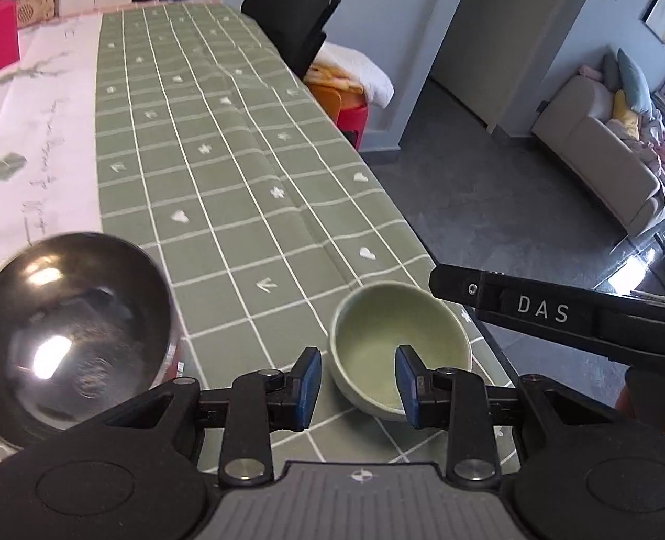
Weighing pixel (415, 41) against pixel (494, 100) for camera distance, the nearer is pixel (415, 41).
Between pixel (580, 56) and pixel (364, 424), the distance is 2.6 meters.
Looking through the camera, pixel (580, 56) is about 1.8 meters away.
The camera sees pixel (456, 101) at a depth of 2.5 meters.
